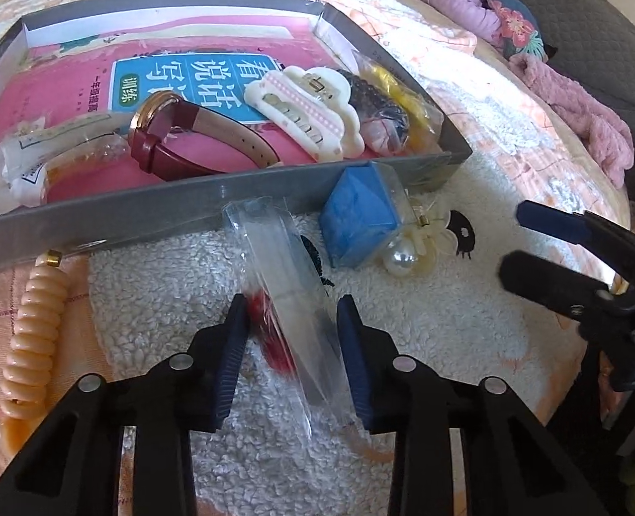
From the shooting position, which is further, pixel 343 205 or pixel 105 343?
pixel 343 205

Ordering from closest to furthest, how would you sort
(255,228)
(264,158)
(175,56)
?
(255,228) → (264,158) → (175,56)

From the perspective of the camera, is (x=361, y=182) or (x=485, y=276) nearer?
(x=361, y=182)

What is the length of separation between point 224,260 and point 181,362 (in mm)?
56

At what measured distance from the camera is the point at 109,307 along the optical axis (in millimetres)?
97

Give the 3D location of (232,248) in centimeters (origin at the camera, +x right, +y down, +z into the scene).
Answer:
(-3.6, -0.4, 12.6)

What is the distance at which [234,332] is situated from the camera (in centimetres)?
9.5

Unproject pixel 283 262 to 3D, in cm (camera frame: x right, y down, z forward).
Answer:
(-1.3, 0.2, 11.4)

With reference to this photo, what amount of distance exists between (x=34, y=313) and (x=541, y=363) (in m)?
0.257

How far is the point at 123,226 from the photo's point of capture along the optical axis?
0.098 m

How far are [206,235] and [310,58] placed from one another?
0.197 metres

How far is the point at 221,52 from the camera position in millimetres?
188

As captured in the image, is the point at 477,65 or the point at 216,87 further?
the point at 477,65

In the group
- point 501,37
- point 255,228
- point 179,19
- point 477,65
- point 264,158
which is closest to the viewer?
point 255,228

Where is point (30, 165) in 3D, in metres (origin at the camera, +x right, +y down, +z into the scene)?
(-0.110, -0.033, 0.077)

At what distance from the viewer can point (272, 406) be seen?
0.334 feet

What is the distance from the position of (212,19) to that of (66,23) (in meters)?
0.139

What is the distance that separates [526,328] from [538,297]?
7.4 cm

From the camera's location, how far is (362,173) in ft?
0.396

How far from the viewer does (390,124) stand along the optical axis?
16.3 centimetres

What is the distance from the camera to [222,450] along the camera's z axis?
0.089 metres

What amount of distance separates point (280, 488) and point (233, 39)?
29.6cm

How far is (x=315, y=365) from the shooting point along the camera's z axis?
0.346ft
